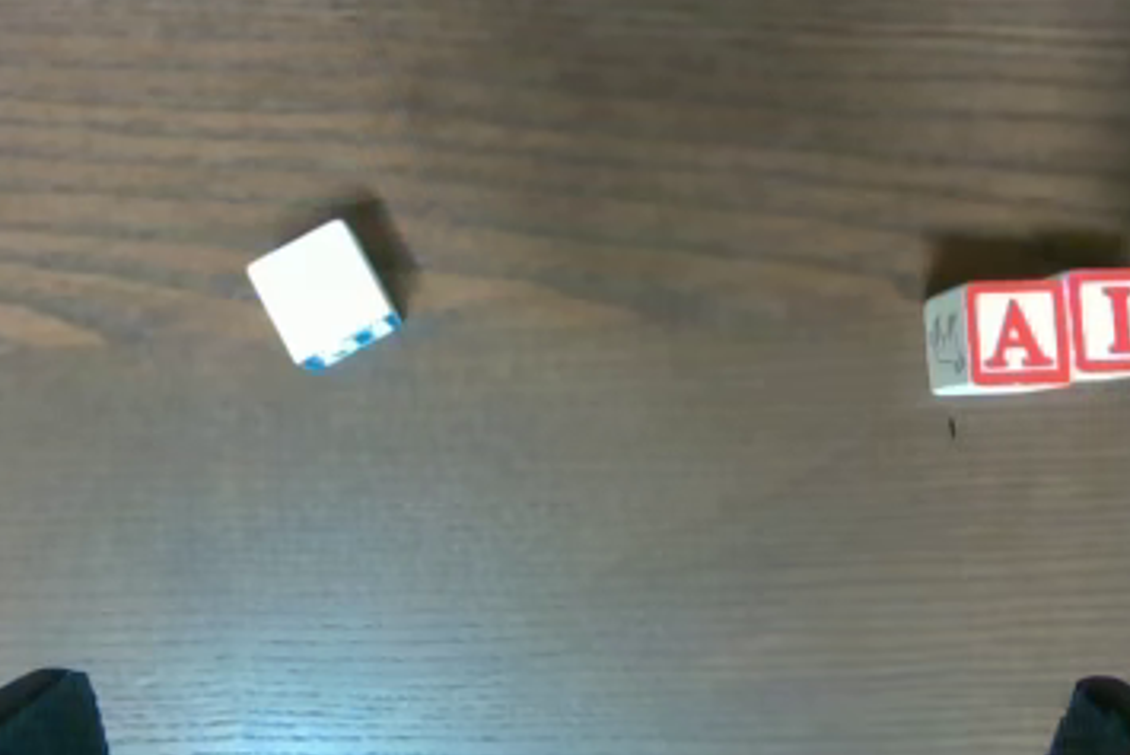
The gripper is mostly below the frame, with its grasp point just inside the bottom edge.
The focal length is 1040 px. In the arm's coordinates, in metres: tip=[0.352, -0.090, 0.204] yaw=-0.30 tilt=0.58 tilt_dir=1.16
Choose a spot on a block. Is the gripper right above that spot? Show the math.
Block: pixel (316, 281)
Where the gripper would land: (511, 566)
Error right in the image ≈ -0.056 m
Error up in the image ≈ 0.078 m
Image right, in the arm's axes = (cos(yaw), sin(yaw)) = (cos(-0.30), sin(-0.30)) = (0.955, -0.296)
Image up, in the arm's axes = (-sin(yaw), cos(yaw)) = (0.296, 0.955)
Move = error right × image right + error up × image up = -0.056 × (0.955, -0.296) + 0.078 × (0.296, 0.955) = (-0.030, 0.091) m
New position = tip + move = (0.352, -0.090) + (-0.030, 0.091) = (0.322, 0.001) m
Length of the move = √((-0.030)² + 0.091²) = 0.096 m
Lined up (within 0.02 m)? 0.096 ≥ 0.02, so no
